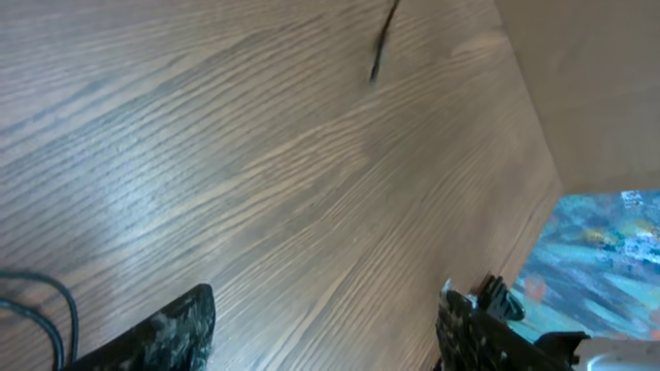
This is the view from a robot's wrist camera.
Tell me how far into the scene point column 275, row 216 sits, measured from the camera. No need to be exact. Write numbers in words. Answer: thirty-five centimetres
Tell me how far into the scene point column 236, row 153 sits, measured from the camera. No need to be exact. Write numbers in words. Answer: thirty-three centimetres
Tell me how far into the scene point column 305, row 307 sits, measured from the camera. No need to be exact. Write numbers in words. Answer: thirty-six centimetres
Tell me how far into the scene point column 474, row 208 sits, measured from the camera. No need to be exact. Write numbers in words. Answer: fifty-seven centimetres
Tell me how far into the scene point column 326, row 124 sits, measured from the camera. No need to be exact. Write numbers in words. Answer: forty-one centimetres
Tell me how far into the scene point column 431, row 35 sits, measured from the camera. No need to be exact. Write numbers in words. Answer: fifty-six centimetres
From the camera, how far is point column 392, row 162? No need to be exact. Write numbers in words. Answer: forty-seven centimetres
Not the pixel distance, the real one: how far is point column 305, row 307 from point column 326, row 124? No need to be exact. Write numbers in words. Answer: twenty-one centimetres
